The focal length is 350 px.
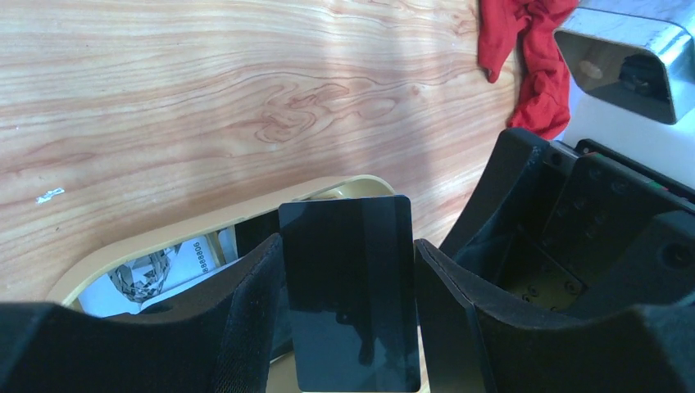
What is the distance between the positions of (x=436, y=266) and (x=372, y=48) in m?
0.209

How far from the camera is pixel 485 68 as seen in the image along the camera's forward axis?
1.292 ft

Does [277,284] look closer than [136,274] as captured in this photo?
Yes

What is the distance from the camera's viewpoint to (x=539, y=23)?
418 millimetres

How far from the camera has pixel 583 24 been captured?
0.120 m

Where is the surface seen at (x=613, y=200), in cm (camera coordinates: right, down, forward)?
(9.9, 0.0, 13.3)

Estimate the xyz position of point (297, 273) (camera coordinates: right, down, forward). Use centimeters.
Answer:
(-2.4, 3.1, 15.0)

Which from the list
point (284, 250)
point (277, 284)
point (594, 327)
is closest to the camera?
point (594, 327)

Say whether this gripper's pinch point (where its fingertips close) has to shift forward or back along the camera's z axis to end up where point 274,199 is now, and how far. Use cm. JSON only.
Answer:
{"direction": "forward", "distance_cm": 3.8}

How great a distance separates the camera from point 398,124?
29.4 cm

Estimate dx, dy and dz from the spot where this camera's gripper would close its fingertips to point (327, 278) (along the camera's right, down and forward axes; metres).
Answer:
(-0.010, 0.015, 0.000)

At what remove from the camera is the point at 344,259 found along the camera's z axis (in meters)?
0.148

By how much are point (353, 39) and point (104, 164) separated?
0.180 m

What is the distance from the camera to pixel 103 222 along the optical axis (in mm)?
156

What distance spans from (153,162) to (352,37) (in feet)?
0.535

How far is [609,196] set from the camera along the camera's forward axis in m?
0.134

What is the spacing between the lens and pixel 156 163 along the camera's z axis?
17.0 centimetres

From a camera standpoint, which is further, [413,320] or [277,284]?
[413,320]

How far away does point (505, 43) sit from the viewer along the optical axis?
0.386 metres

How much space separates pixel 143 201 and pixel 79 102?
0.159ft

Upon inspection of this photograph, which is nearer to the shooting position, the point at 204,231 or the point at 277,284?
the point at 277,284

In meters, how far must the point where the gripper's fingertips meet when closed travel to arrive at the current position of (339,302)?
0.026

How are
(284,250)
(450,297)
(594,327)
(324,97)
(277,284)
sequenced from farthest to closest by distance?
(324,97) → (284,250) → (277,284) → (450,297) → (594,327)

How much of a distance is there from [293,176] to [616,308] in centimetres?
17.4

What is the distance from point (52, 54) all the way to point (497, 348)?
189 millimetres

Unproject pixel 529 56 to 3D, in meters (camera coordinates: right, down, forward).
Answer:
(0.218, -0.178, 0.436)

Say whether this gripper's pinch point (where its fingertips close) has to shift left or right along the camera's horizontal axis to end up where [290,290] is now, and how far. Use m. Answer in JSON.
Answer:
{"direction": "left", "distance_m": 0.026}
